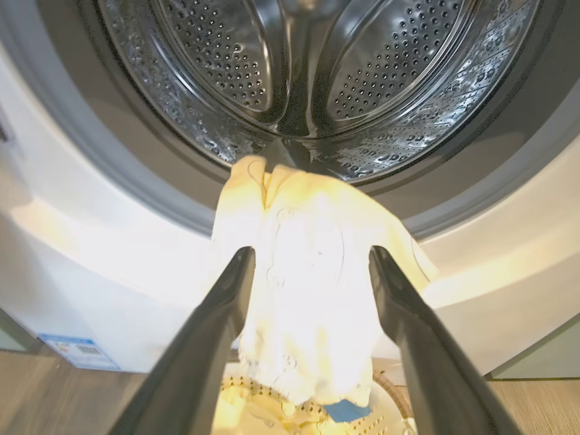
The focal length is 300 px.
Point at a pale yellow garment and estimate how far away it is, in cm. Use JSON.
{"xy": [293, 213], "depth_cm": 22.1}
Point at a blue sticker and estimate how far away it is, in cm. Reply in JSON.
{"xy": [79, 349], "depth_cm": 37.6}
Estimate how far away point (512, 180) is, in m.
0.197
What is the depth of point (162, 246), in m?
0.243
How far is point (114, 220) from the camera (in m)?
0.223
